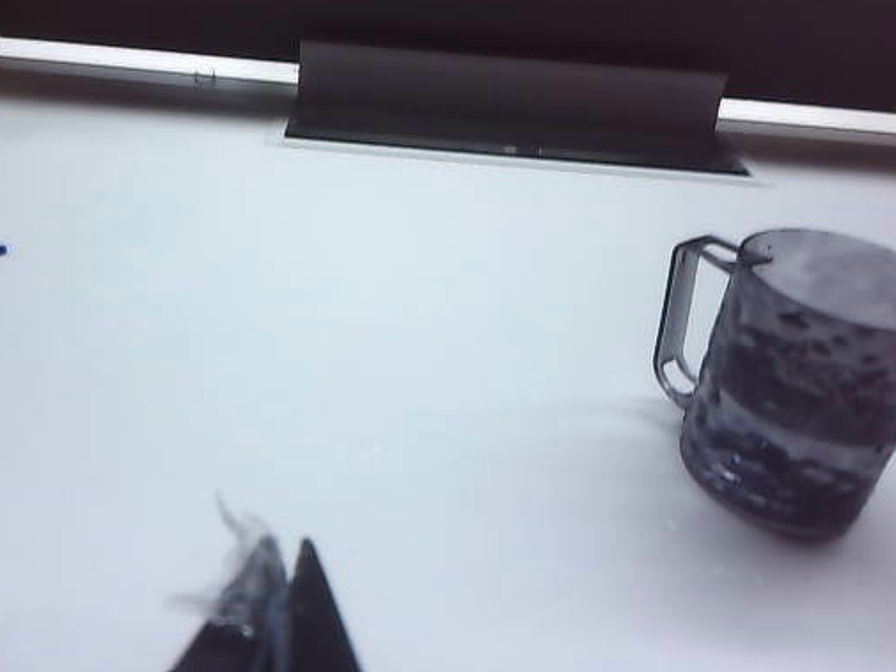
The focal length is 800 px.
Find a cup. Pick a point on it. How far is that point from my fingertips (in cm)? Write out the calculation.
Where the fingertips would meet: pixel (282, 571), depth ≈ 9.5 cm
Cup: pixel (799, 380), depth ≈ 28.5 cm
Forward = object depth - fingertip depth = 28.5 - 9.5 = 19.0 cm
Right of the fingertips ≈ 16.4 cm
Down from the fingertips ≈ 0.9 cm
Straight-line distance = √(forward² + right² + down²) = √(19.0² + 16.4² + 0.9²) = 25.1 cm
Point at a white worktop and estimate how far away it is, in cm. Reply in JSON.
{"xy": [313, 336], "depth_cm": 41.0}
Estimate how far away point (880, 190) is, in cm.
63.1
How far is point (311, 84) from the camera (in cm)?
71.0
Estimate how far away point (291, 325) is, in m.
0.42
